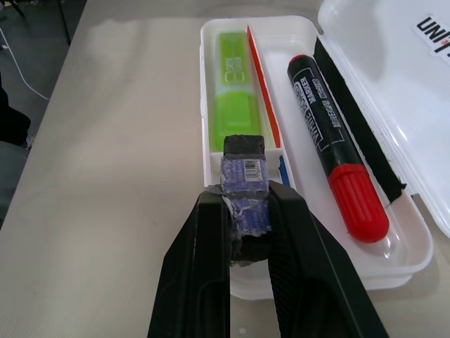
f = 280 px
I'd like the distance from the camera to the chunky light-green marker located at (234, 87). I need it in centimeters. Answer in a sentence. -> The chunky light-green marker located at (234, 87) has a depth from the camera of 18 cm.
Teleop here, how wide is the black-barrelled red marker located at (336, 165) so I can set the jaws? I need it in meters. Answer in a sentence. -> To grasp the black-barrelled red marker located at (336, 165), the gripper must open about 0.02 m.
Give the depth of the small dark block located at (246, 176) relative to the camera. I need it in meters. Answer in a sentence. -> In camera coordinates, the small dark block located at (246, 176) has a depth of 0.09 m.
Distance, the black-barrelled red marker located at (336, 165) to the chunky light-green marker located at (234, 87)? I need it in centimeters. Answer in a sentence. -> A string stretched from the black-barrelled red marker located at (336, 165) to the chunky light-green marker located at (234, 87) would measure 8 cm.
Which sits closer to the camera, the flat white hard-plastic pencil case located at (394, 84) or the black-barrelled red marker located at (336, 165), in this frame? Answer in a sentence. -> Weighing the flat white hard-plastic pencil case located at (394, 84) against the black-barrelled red marker located at (336, 165) for camera distance, the nearer is the black-barrelled red marker.
